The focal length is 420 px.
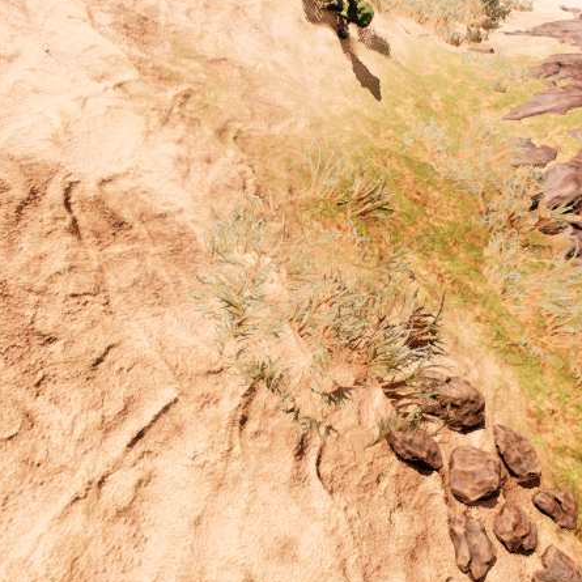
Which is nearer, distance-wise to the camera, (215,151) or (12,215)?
(12,215)

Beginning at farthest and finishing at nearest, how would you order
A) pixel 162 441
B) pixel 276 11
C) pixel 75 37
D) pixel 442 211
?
pixel 276 11 > pixel 442 211 > pixel 75 37 > pixel 162 441

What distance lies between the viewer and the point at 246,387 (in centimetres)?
125

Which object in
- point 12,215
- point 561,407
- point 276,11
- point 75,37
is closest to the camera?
point 12,215

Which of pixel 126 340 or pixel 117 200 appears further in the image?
pixel 117 200

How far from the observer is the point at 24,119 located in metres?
1.40

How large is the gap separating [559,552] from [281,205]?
156 cm

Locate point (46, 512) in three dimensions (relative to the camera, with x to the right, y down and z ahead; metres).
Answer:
(-0.56, 0.50, 0.88)

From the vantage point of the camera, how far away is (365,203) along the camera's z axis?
2.00 metres

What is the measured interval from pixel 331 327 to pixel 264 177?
29.2 inches

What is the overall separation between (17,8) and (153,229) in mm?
1220

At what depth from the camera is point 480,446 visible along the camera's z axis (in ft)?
5.08

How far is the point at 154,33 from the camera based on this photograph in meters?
2.04

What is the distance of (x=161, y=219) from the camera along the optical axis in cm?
147

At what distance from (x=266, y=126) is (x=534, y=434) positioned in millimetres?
1756

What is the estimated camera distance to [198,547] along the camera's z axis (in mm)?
995

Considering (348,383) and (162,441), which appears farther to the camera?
(348,383)

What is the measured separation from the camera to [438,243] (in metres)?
2.12

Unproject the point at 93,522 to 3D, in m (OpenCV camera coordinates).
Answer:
(-0.46, 0.54, 0.91)

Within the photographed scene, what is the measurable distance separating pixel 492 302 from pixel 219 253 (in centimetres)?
135

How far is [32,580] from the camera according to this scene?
799mm

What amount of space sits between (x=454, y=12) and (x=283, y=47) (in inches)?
77.0

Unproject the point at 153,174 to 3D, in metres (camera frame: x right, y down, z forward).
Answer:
(-0.52, -0.43, 1.54)
